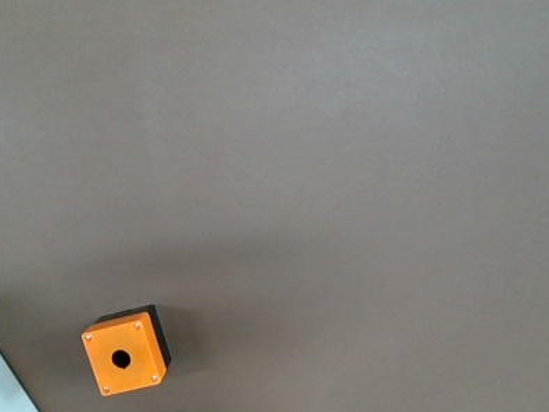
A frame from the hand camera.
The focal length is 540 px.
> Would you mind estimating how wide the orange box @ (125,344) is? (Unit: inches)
3.5 inches
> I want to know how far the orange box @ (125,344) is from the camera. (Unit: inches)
Roughly 23.4 inches from the viewpoint.
